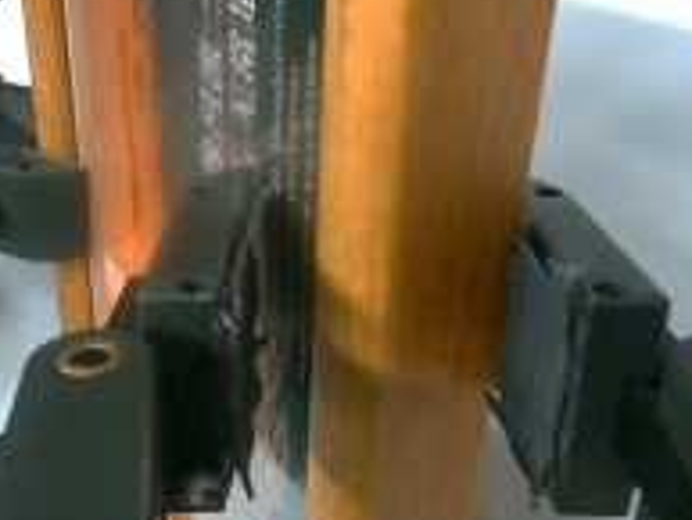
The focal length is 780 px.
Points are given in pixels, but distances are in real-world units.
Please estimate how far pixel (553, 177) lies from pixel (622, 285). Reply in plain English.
12.0 cm or so.
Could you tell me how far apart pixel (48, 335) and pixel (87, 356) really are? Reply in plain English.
Somewhere around 20.6 cm.
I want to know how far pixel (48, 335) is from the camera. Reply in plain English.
26.1 cm or so.
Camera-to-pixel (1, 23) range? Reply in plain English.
It's 42.1 cm away.
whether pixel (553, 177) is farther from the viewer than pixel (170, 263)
yes
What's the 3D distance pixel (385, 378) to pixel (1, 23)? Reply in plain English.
Around 41.8 cm.
